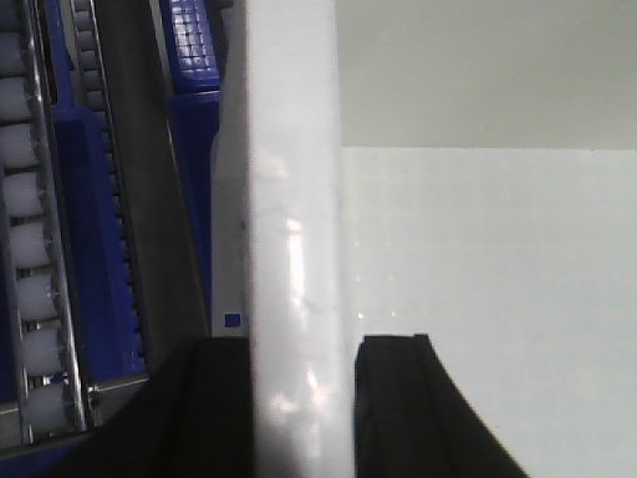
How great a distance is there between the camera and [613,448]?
0.324 m

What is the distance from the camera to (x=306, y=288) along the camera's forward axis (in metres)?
0.093

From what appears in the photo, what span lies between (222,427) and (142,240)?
12.49 inches

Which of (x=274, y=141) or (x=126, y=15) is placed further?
(x=126, y=15)

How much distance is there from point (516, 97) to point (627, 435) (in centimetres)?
18.2

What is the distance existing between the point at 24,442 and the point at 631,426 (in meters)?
0.332

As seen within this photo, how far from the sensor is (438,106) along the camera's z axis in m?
0.290

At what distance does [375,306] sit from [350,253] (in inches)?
1.19

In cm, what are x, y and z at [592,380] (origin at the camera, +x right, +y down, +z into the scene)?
(14.2, 7.3, 32.8)

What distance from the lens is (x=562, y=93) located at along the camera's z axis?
0.950 feet

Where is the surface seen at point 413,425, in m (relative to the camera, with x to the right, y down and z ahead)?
(0.013, 0.025, 0.085)

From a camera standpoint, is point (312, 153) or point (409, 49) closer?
point (312, 153)

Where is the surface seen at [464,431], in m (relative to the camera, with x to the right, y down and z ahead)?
(0.020, 0.026, 0.085)

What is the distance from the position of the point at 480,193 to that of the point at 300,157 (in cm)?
25.4

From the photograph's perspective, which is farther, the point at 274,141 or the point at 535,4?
the point at 535,4

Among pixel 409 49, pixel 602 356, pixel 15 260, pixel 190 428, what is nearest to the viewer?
pixel 190 428

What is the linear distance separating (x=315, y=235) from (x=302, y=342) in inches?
0.64

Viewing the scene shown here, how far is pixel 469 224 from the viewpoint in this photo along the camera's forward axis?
331 mm

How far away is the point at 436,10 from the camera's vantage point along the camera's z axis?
22.1cm

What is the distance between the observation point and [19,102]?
0.424 meters

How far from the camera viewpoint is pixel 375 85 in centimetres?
27.1

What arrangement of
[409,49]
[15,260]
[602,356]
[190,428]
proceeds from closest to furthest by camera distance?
1. [190,428]
2. [409,49]
3. [602,356]
4. [15,260]

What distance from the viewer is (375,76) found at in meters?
0.264
